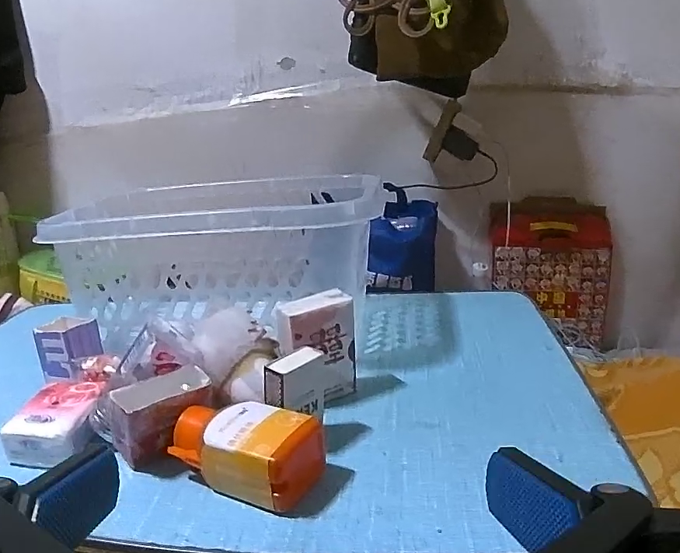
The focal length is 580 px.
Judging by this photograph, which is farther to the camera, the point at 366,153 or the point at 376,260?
the point at 366,153

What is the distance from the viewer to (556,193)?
1131 millimetres

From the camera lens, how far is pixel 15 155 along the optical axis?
1.285 meters

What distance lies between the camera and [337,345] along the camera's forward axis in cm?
37.4

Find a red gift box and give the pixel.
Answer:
(552,253)

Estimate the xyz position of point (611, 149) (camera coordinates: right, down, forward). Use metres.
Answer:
(0.561, -0.267, 1.087)

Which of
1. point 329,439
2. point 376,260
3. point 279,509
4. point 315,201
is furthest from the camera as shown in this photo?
point 376,260

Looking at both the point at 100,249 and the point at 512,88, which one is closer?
the point at 100,249

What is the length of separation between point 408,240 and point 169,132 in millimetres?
585

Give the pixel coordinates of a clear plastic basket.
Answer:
(201,253)

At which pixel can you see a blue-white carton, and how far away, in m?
(66, 346), 0.389 m

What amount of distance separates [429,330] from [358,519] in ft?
0.811

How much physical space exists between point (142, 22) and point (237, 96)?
0.959 feet

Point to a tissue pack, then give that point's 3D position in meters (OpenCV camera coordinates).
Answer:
(50,420), at (-0.176, 0.086, 0.313)

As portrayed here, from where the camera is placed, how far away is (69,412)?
32.3 centimetres

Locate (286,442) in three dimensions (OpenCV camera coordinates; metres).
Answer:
(-0.025, 0.080, 0.270)

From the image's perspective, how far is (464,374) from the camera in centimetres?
41.2

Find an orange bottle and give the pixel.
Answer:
(260,443)

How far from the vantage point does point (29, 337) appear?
1.722 ft

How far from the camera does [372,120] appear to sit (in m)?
1.155

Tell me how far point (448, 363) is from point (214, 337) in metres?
0.182

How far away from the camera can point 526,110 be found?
3.594 feet

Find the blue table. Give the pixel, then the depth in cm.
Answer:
[434,447], 32.4 cm
